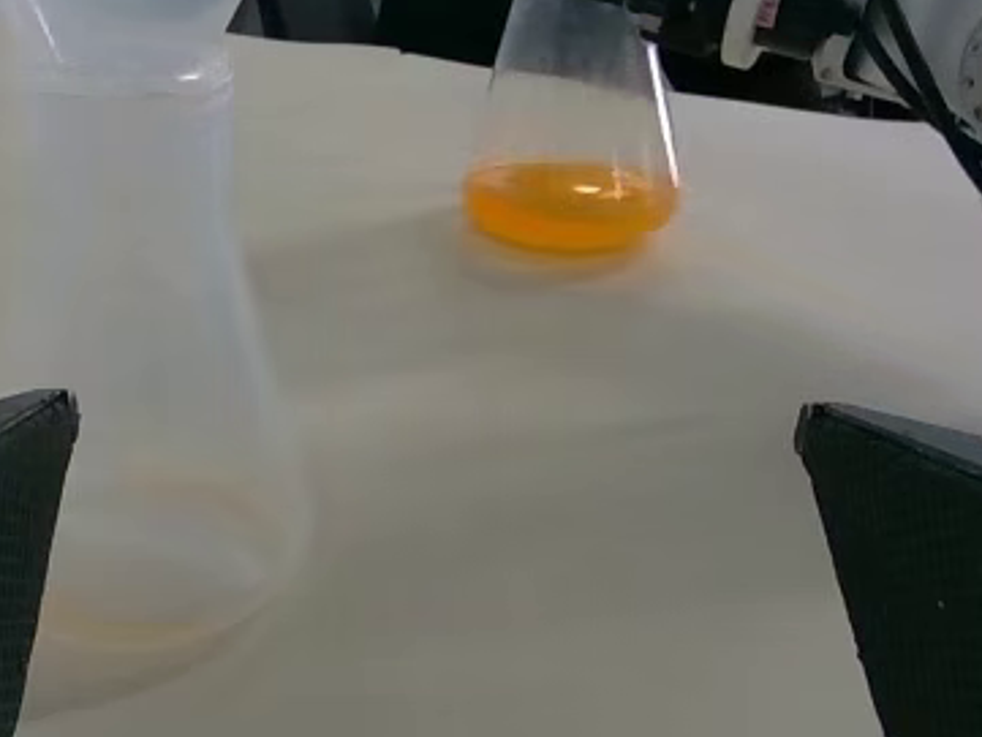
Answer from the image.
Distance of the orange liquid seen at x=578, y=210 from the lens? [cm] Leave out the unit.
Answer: 41.5
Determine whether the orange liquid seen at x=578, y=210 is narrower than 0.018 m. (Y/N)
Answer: N.
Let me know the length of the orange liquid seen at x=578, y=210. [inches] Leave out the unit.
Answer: 3.3
